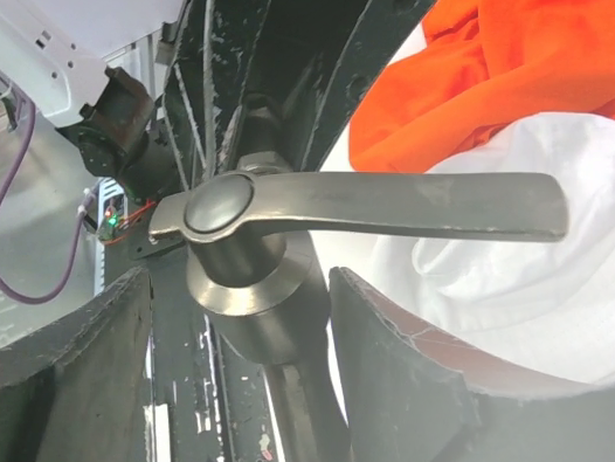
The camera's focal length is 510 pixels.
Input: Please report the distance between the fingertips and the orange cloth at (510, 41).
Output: 413 mm
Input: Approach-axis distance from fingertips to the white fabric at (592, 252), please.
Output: 113 mm
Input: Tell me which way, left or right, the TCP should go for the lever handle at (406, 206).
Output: right
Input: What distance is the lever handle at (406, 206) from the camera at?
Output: 97 mm
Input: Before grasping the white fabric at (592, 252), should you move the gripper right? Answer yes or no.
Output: yes
